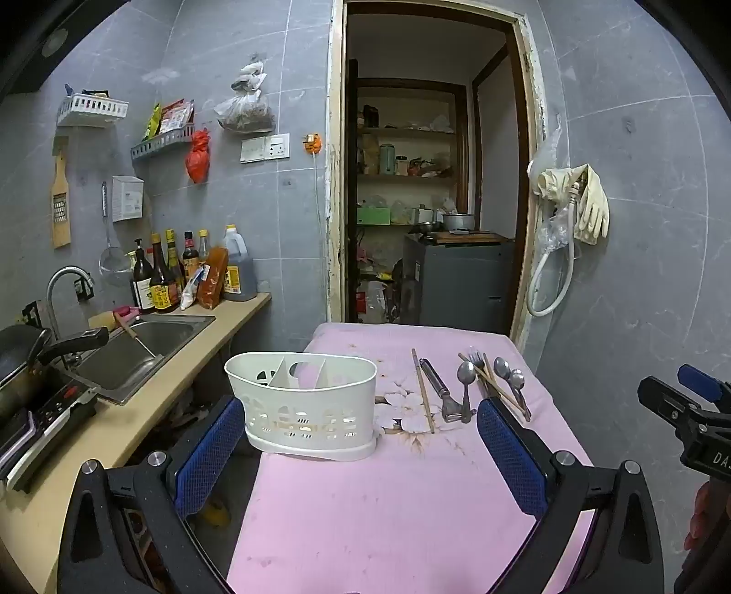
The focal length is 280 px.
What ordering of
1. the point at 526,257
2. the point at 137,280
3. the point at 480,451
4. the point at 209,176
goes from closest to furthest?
the point at 480,451 → the point at 137,280 → the point at 209,176 → the point at 526,257

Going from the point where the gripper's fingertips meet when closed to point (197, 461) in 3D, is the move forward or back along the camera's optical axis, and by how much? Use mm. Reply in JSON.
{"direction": "back", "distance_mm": 67}

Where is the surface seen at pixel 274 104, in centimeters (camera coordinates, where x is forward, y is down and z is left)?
(69.9, -70.6, 28.8)

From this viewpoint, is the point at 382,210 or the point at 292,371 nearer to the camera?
the point at 292,371

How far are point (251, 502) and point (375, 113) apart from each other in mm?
2320

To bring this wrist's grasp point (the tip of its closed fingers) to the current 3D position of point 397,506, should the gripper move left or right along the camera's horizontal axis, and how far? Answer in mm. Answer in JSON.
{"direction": "right", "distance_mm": 42}

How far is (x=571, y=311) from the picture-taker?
0.782 metres

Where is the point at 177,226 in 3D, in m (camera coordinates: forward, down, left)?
(0.869, -0.349, 0.703)

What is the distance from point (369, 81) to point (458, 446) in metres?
2.337

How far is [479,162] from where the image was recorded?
165.0 centimetres

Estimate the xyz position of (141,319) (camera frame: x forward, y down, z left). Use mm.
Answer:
(736, 4, 743)

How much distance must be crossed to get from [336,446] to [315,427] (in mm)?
41

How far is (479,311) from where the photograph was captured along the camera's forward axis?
134.1 cm

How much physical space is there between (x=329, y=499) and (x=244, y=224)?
0.872 metres

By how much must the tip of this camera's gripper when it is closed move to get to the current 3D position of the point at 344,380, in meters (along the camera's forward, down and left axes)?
(0.220, 0.044, 0.021)

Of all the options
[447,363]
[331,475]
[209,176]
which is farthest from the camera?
[209,176]

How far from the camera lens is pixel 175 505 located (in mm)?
48

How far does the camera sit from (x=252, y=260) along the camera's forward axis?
870 millimetres

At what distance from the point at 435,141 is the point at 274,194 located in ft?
5.528

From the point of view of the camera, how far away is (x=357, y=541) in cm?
22.9

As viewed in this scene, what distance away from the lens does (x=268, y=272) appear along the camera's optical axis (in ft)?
3.056

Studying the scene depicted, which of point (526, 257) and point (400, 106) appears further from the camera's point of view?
point (400, 106)

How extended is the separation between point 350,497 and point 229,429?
0.267 meters

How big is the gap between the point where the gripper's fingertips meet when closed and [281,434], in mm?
246

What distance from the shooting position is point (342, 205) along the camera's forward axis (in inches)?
34.67

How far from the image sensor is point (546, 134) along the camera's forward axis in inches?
26.37
